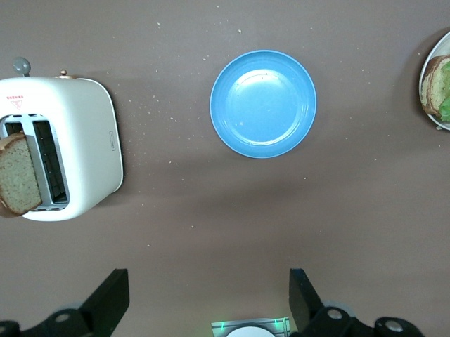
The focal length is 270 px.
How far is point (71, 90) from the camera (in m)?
0.414
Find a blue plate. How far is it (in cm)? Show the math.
Pixel: (263, 102)
Opposite edges: (262, 50), (262, 157)
Size in the image = 157 - 50 = 107 px
Actual size ≈ 19.8 cm
Distance = focal length * actual size / size in the image = 270 * 19.8 / 107 = 50.0 cm
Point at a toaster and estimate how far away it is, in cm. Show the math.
Pixel: (63, 112)
Opposite edges: (50, 77), (72, 217)
Size in the image = sqrt((72 - 50)^2 + (217 - 77)^2) = 142 px
Actual size ≈ 21.4 cm
Distance = focal length * actual size / size in the image = 270 * 21.4 / 142 = 40.7 cm
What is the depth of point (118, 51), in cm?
51.0
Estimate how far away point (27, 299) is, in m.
0.678
